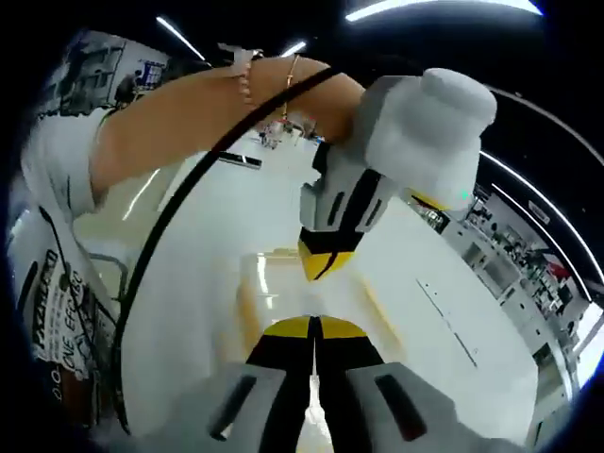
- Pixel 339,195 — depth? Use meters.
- Close to 0.141 meters.
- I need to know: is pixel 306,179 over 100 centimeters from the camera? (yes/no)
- no
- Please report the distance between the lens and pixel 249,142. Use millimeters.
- The depth is 834 millimeters.
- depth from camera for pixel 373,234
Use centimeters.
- 53.9 centimeters or so.
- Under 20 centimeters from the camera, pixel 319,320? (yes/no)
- yes
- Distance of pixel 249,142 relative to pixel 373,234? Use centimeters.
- I get 69.5 centimeters.
